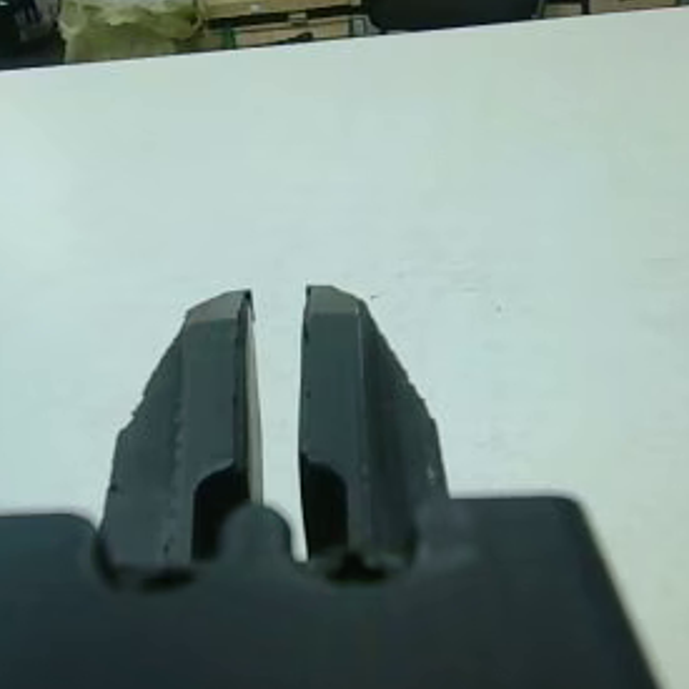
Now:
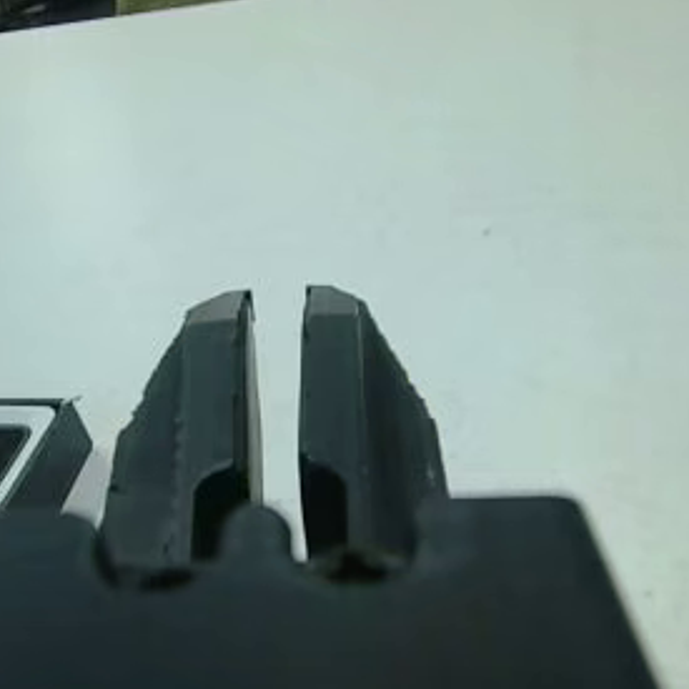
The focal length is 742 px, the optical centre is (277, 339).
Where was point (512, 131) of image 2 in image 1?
[408, 197]
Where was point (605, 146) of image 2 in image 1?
[493, 215]
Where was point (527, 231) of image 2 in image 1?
[411, 296]
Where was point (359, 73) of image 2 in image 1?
[271, 134]
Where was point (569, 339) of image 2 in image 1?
[439, 407]
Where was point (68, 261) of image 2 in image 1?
out of view
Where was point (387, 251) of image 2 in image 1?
[274, 312]
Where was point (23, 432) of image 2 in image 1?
out of view
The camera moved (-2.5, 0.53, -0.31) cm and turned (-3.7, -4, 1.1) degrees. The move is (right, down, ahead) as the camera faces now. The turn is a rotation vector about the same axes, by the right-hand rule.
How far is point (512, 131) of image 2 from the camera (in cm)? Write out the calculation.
Same point in image 1: (408, 197)
Lens distortion: small
With the camera's turn undone = (408, 197) rotated by (3.7, 4, -1.1) degrees = (461, 141)
Disparity in x = 461 - 512 = -51 px
Pixels from centre = 461 - 277 = 184 px
Depth = (focal length × move right - pixels from centre × move ahead) / disparity = (742 × (-2.5) - 184 × (-0.31)) / (-51) = (-1855 - (-57.04)) / (-51) = -1797.96 / (-51) = 35.3 cm
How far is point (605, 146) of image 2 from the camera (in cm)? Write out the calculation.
Same point in image 1: (493, 215)
Lens distortion: small
With the camera's turn undone = (493, 215) rotated by (3.7, 4, -1.1) degrees = (551, 157)
Disparity in x = 551 - 605 = -54 px
Pixels from centre = 551 - 277 = 274 px
Depth = (focal length × move right - pixels from centre × move ahead) / disparity = (742 × (-2.5) - 274 × (-0.31)) / (-54) = (-1855 - (-84.94)) / (-54) = -1770.06 / (-54) = 32.8 cm
